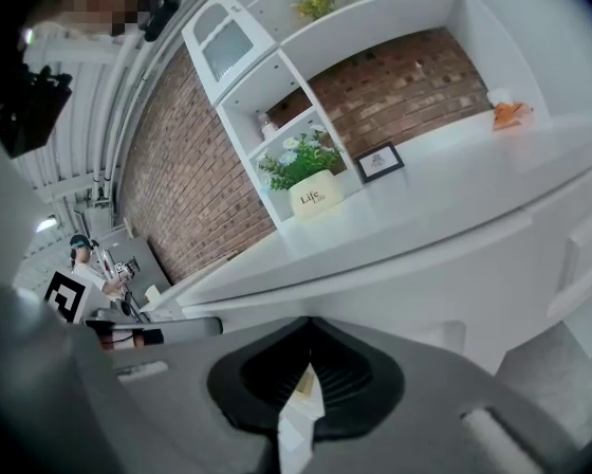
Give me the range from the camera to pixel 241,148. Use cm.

47.4 cm.

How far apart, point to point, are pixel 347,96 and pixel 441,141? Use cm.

42.5 cm.

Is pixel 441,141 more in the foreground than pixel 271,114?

Yes.

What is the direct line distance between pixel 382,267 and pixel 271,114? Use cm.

86.9 cm.

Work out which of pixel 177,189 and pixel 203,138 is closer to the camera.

Pixel 203,138.

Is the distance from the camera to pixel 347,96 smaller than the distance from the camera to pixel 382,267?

No.

